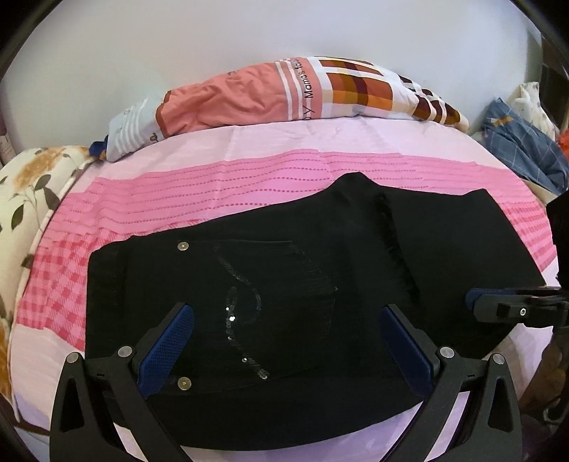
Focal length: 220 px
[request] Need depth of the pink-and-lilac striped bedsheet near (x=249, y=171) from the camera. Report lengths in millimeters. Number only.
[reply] 303
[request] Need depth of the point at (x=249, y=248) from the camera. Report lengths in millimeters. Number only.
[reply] 187
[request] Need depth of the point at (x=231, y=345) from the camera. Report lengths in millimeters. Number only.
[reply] 140
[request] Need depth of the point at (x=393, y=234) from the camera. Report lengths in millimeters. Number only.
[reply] 203
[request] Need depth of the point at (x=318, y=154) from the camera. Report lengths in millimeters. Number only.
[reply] 323
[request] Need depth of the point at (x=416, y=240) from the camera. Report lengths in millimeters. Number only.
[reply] 199
